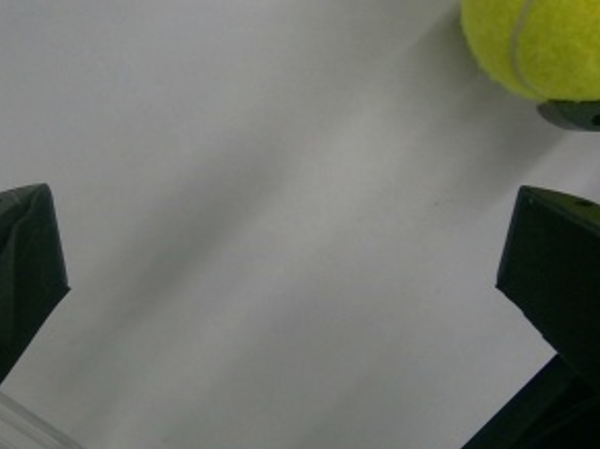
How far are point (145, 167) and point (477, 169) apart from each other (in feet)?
0.439

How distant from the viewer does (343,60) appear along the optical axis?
170 mm

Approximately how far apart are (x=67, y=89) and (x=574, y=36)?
149mm

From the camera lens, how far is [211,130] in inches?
6.40

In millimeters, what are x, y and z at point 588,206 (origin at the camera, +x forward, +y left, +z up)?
(83, -50, 3)

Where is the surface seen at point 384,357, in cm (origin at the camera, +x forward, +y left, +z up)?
(20.0, -3.7, -5.9)

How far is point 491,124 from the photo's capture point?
190mm

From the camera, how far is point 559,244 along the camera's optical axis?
0.081 m

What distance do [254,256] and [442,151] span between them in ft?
0.286

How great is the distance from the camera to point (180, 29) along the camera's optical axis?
0.502ft

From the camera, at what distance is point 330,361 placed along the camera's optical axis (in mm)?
194

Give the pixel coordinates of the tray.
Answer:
(21, 445)

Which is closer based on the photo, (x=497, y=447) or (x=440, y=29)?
(x=440, y=29)

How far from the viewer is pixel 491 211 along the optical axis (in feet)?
0.650

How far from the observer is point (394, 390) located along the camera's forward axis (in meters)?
0.205

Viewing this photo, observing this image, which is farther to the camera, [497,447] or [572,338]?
[497,447]

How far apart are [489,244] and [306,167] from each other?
0.293ft
